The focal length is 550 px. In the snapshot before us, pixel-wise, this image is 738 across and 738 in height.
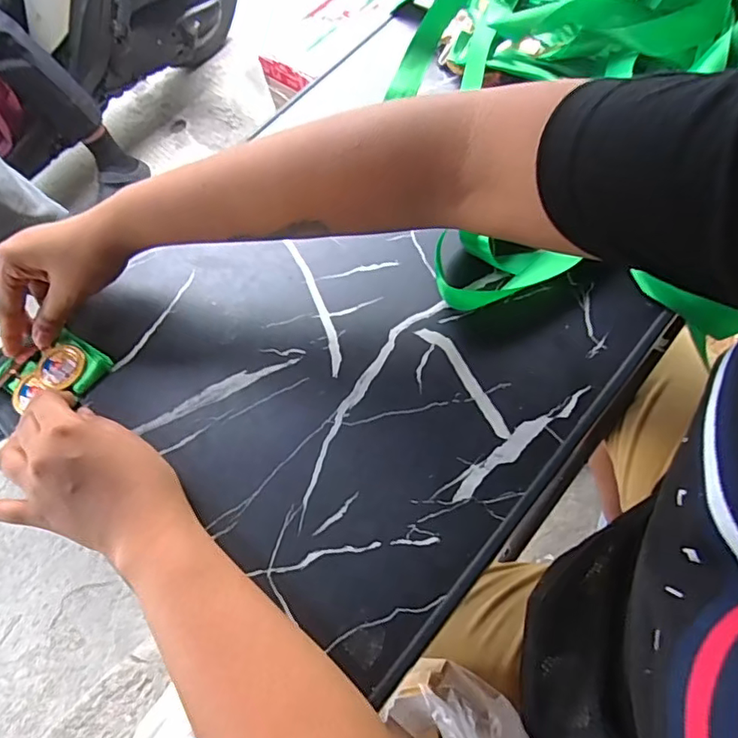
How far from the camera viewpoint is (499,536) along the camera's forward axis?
12.88 inches

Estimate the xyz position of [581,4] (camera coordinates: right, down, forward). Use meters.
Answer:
(0.156, -0.268, 0.402)

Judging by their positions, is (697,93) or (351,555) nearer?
(697,93)

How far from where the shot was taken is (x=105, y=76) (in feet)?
5.049

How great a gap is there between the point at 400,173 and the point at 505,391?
16.0cm

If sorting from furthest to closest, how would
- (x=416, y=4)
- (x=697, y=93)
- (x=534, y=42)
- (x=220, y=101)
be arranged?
1. (x=220, y=101)
2. (x=416, y=4)
3. (x=534, y=42)
4. (x=697, y=93)

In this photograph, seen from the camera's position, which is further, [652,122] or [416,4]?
[416,4]

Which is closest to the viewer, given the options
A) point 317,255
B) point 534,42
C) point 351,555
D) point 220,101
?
point 351,555

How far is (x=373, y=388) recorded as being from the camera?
0.384 m

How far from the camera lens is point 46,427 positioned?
334 mm

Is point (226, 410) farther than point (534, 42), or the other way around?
point (534, 42)

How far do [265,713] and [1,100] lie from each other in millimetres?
1605

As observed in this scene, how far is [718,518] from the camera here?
240 mm

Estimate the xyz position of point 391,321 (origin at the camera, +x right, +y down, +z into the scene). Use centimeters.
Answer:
(1.7, -3.6, 41.0)

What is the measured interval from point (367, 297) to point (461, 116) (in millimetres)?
168

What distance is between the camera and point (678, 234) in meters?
0.241

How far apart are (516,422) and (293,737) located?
0.216 meters

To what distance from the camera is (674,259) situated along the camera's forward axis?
0.828 ft

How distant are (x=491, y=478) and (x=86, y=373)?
0.311 metres

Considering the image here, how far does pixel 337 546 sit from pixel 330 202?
20.9 centimetres

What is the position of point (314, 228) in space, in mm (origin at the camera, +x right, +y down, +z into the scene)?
(-34, -88, 341)

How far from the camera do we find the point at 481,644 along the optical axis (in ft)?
1.623

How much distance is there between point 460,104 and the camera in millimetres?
284
